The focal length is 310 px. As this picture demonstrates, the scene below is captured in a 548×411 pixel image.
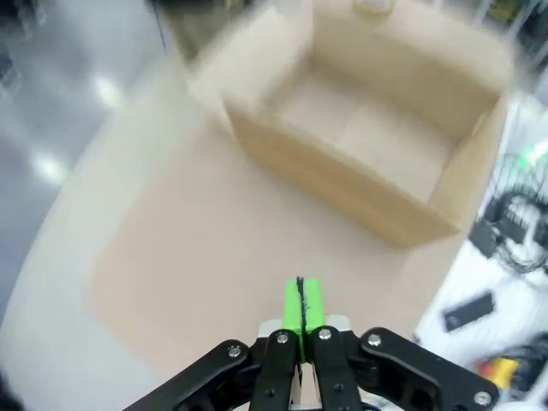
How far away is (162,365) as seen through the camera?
529 mm

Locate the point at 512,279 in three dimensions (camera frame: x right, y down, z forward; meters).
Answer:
(0.631, 0.186, 0.622)

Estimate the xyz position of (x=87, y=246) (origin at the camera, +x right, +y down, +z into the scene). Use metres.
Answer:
(-0.400, 0.081, 0.590)

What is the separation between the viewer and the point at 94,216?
1.977ft

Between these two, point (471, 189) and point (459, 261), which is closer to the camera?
point (471, 189)

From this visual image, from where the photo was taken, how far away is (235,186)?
0.584 m

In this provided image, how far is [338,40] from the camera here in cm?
49.8

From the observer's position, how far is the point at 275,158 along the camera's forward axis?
50.1cm

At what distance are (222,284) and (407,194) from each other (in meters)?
0.363

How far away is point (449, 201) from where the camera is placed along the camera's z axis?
1.336ft

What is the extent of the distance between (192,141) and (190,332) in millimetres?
378

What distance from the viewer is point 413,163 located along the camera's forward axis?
0.561m

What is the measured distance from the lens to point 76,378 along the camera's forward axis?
53.8cm

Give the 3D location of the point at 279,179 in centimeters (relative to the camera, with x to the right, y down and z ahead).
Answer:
(1.5, -5.5, 57.9)

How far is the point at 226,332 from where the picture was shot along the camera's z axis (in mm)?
532

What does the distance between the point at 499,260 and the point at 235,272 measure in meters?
0.655

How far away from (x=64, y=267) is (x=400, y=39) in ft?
2.635

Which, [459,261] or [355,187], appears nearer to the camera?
[355,187]

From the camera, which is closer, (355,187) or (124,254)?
(355,187)

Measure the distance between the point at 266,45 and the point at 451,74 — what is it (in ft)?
1.010

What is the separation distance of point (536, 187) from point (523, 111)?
0.815ft
